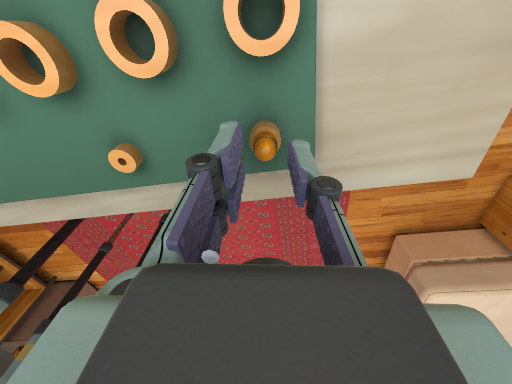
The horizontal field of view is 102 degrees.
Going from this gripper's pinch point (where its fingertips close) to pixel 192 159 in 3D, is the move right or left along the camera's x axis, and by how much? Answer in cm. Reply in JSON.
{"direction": "left", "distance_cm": 3.4}

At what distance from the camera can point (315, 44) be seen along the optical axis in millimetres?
131

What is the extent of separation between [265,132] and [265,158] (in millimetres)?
21

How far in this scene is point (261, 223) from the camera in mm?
1383

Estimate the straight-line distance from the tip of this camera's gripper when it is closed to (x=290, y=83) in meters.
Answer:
0.063

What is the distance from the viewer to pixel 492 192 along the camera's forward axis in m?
1.178

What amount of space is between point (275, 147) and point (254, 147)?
16 mm

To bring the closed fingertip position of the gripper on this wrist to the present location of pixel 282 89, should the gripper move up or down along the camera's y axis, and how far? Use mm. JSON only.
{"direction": "up", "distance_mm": 56}

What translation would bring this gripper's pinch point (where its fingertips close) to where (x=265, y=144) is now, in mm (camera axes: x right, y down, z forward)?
(0, -16, 10)

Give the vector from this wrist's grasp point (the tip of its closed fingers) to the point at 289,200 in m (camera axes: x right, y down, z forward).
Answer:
(0.195, 0.068, 1.123)

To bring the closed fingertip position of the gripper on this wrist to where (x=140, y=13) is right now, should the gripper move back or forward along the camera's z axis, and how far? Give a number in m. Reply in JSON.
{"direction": "back", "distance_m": 0.020}

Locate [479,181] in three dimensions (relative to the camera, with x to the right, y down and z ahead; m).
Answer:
(1.216, -0.057, 1.136)

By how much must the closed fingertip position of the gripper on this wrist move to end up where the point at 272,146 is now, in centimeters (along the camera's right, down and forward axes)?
(0.5, -1.4, 1.1)

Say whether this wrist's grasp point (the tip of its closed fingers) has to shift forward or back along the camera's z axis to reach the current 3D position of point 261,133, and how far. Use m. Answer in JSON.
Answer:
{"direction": "forward", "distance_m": 0.019}

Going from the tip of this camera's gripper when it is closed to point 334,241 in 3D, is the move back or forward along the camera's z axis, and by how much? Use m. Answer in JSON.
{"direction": "back", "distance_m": 0.059}

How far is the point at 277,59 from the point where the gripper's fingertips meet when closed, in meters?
0.071

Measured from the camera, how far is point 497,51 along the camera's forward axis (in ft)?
0.448

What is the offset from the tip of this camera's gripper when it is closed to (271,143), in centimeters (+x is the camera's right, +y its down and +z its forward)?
(0.5, -1.7, 1.1)

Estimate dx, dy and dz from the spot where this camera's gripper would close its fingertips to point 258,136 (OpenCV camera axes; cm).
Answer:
(-0.4, -2.3, 1.8)
